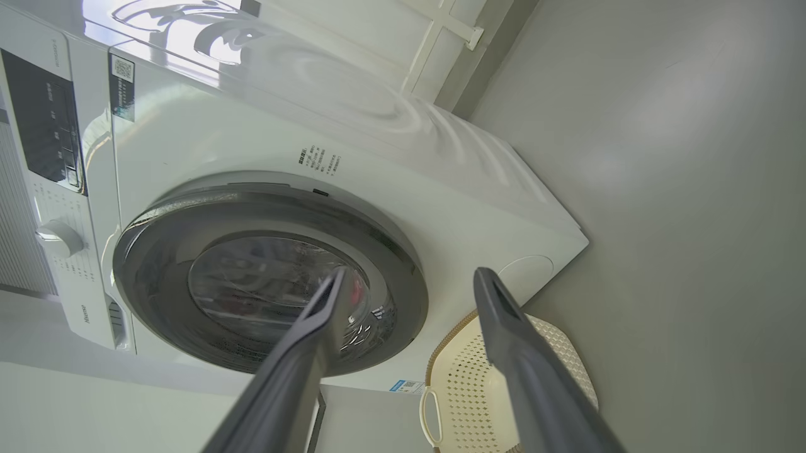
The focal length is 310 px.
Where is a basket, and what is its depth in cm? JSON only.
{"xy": [466, 384], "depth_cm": 69.1}
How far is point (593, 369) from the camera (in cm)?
49.7
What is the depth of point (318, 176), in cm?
40.9
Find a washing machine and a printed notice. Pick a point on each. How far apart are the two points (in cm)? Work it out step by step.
Washing machine: at (239, 170), depth ≈ 39.7 cm
Printed notice: at (317, 158), depth ≈ 39.3 cm
Offset in the image plane ≈ 10.4 cm
Depth offset = 39.7 − 39.3 = 0.4 cm
Straight-line distance = √(offset in the image plane² + depth offset²) = √(10.4² + 0.4²) = 10.4 cm
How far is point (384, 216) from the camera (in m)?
0.453
